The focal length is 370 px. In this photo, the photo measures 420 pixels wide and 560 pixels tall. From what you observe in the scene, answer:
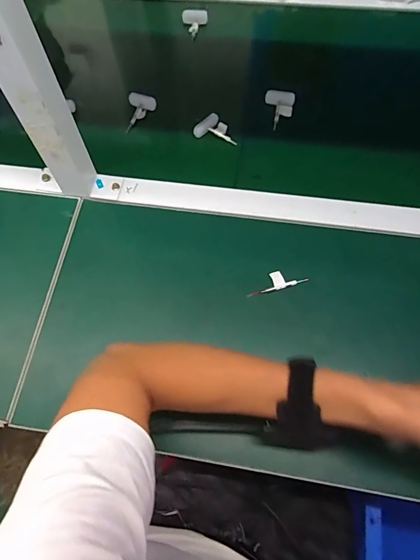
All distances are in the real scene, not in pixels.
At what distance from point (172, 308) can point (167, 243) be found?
3.43 inches

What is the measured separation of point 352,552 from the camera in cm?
49.3

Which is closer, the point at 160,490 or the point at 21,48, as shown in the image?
the point at 21,48

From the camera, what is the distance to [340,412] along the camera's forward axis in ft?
0.959

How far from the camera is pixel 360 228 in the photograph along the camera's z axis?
18.99 inches

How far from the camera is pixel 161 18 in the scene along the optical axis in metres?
0.673

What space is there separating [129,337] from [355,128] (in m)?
0.605

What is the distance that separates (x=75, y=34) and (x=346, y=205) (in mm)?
1482

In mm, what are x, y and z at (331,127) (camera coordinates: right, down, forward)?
(243, -305, 781)

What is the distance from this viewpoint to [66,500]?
169mm

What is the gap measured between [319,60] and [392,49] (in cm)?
12.5

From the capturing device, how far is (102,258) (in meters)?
0.476

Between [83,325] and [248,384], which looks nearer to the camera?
[248,384]

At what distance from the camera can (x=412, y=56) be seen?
24.65 inches

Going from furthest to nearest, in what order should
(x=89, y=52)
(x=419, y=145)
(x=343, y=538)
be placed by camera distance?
1. (x=89, y=52)
2. (x=419, y=145)
3. (x=343, y=538)

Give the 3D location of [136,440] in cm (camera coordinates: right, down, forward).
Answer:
(-4.9, 10.6, 24.0)

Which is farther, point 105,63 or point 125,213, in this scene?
point 105,63

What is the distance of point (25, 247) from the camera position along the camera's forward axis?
0.466 m

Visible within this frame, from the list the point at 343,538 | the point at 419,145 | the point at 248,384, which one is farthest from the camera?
the point at 419,145

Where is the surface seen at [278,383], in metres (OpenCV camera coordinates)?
(0.055, 0.085, 0.305)

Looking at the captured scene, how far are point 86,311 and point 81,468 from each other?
0.283 metres

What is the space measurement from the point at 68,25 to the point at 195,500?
1.670 metres

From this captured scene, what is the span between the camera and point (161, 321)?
1.625 ft
